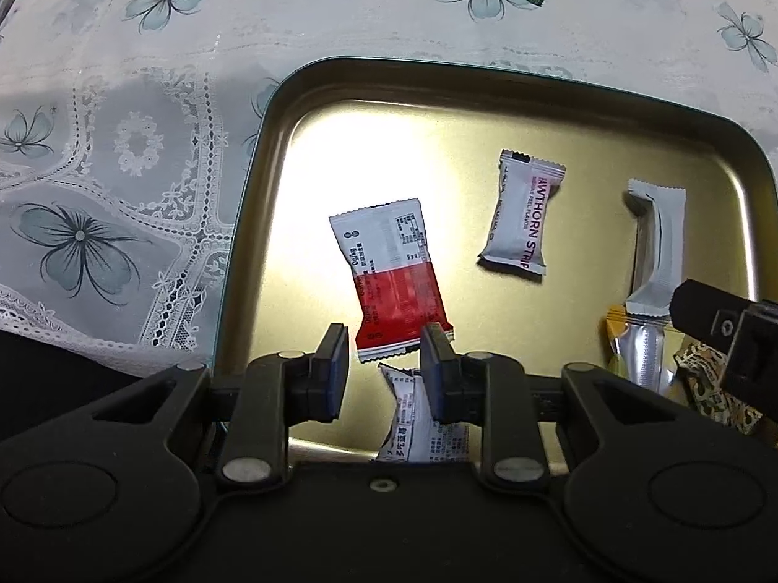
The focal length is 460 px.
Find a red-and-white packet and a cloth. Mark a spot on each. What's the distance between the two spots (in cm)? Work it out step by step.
Red-and-white packet: pixel (382, 240), depth ≈ 23.3 cm
Cloth: pixel (127, 79), depth ≈ 29.2 cm
Gap across the image ≈ 22.5 cm
Depth gap = 29.2 − 23.3 = 5.9 cm
Distance = √(gap across the image² + depth gap²) = √(22.5² + 5.9²) = 23.3 cm
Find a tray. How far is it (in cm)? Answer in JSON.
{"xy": [354, 131], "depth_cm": 26.0}
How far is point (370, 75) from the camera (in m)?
0.252
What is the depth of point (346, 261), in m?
0.238
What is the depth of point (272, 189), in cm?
24.8
